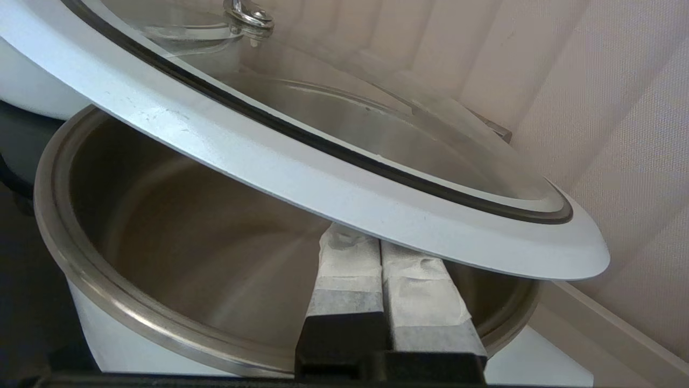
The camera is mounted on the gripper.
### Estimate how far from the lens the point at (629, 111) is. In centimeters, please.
about 29.2 cm

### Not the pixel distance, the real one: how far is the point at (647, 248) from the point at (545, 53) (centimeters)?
about 20.1 cm

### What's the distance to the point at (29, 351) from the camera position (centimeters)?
about 19.3 cm

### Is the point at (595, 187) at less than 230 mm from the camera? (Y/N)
N

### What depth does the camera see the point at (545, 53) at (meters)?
about 0.331 m

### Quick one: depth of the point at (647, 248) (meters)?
about 0.300 m

